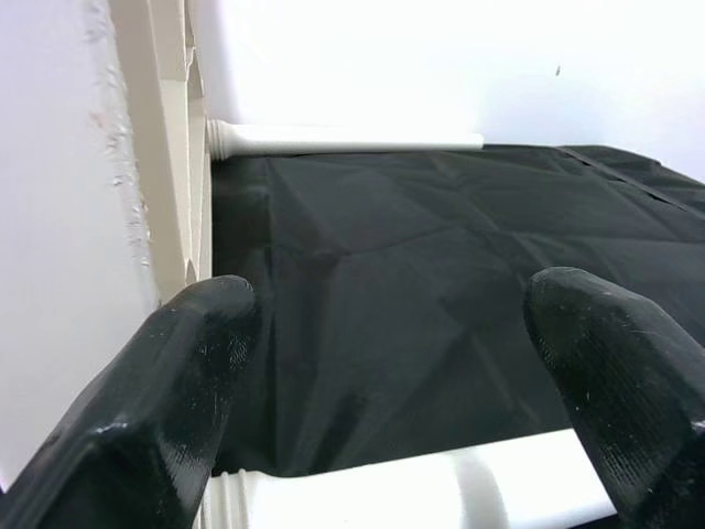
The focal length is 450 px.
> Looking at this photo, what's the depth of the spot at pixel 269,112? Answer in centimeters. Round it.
I'd say 56 cm.
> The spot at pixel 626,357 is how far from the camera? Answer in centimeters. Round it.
7 cm from the camera.
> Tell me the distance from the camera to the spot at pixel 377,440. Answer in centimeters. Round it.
18 cm or so.
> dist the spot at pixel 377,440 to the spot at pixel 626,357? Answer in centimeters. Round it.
Estimated: 13 cm.
